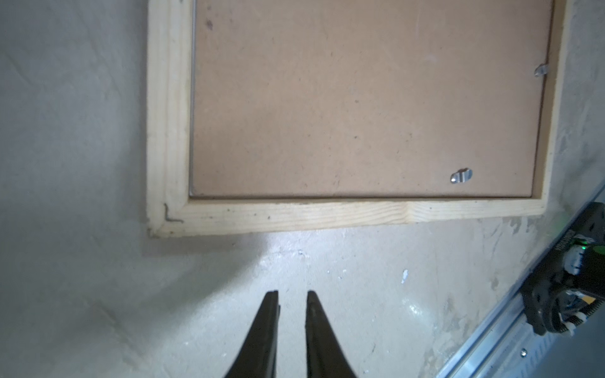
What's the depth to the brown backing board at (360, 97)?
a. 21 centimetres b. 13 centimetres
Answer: b
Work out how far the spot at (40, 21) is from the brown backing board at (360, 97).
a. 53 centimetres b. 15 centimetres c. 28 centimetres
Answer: b
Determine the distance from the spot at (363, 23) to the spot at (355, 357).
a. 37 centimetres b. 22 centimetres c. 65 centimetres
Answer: b
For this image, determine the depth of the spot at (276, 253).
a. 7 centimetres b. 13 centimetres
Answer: b
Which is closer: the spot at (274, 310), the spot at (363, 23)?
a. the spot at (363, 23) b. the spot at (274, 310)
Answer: b
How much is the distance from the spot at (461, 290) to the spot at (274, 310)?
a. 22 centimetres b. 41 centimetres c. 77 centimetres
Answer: a
